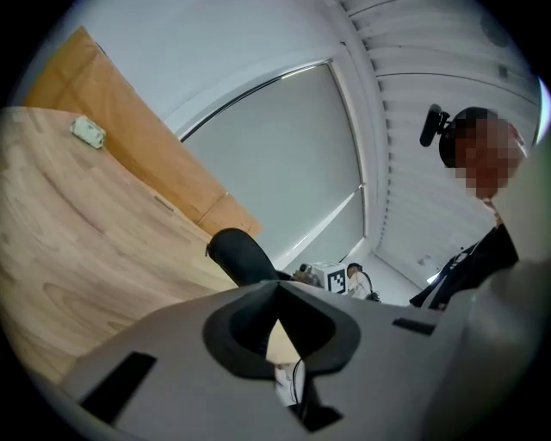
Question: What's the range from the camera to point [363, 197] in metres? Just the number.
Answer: 2.05

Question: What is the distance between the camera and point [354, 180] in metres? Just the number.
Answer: 1.78

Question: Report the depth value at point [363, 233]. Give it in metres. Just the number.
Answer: 2.84

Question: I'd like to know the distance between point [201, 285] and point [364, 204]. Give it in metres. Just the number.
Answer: 2.66

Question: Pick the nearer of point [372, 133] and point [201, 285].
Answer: point [201, 285]

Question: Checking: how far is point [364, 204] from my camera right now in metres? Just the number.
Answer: 2.15

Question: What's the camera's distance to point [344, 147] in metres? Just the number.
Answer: 1.40

